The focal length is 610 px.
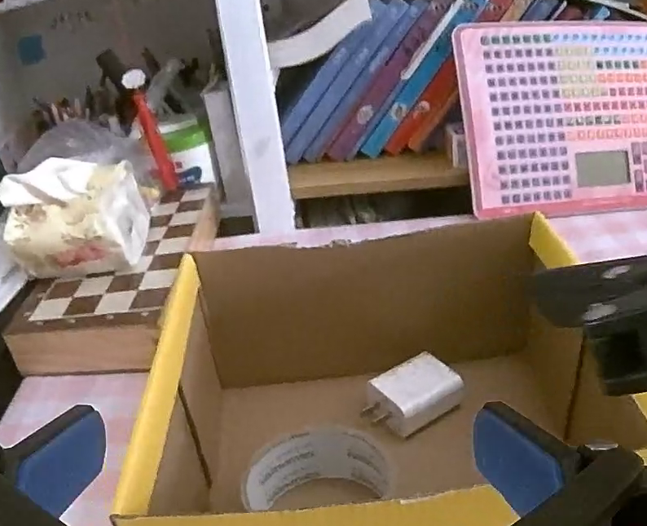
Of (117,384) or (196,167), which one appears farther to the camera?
(196,167)

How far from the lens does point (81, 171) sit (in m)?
0.541

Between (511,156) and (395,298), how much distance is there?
30.2 cm

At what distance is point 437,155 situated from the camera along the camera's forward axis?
71.8cm

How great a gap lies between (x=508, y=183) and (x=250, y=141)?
0.281 metres

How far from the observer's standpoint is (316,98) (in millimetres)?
701

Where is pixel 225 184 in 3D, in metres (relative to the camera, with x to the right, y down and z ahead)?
(-0.120, -0.096, 0.739)

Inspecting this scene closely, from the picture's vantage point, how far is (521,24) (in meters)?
0.624

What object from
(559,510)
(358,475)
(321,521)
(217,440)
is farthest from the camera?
(217,440)

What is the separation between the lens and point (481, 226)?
0.395 meters

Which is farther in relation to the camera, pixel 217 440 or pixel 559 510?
pixel 217 440

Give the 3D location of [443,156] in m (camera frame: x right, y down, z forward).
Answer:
(0.144, -0.127, 0.713)

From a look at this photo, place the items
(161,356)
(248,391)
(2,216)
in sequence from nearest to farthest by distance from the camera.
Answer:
1. (161,356)
2. (248,391)
3. (2,216)

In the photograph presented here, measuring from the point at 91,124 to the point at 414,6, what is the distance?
0.405m

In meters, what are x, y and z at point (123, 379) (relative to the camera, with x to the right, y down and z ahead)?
(-0.163, 0.096, 0.474)

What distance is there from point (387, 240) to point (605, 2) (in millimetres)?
487

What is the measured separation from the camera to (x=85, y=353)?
0.473m

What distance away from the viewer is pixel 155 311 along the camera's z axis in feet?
1.556

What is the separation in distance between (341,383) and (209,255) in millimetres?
137

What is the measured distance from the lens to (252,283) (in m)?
0.409

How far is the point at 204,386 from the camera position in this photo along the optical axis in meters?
0.388

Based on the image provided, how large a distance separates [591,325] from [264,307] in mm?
314
